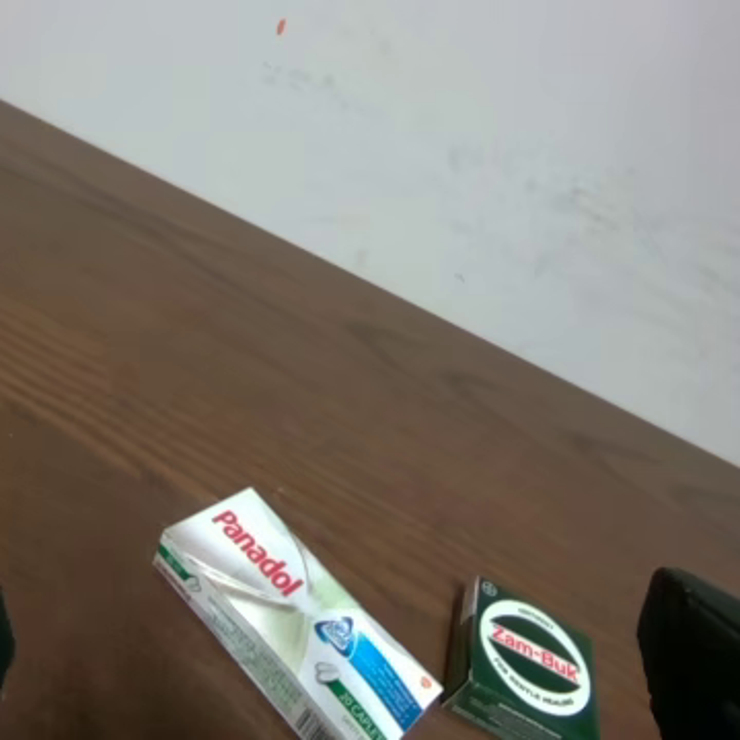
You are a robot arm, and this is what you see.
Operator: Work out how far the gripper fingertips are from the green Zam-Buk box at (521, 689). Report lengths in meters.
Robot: About 0.229 m.
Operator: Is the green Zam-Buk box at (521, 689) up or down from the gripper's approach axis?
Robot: Move the gripper down.
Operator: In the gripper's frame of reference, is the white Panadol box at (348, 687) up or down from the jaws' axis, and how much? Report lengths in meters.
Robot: Move the gripper 0.140 m down.
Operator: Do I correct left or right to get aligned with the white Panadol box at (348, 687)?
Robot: The white Panadol box at (348, 687)? right.
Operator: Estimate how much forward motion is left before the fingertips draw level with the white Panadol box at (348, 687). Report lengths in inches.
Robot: Approx. 3.9 in.
